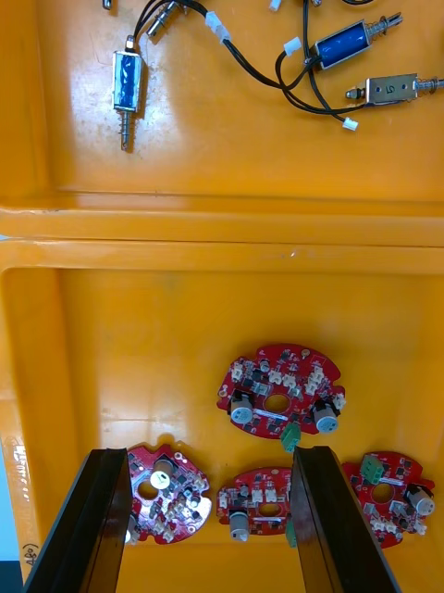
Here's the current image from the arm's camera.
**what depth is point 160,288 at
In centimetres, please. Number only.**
25.5

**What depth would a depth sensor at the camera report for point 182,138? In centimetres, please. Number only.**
22.9

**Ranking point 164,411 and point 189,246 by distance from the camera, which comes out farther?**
point 164,411

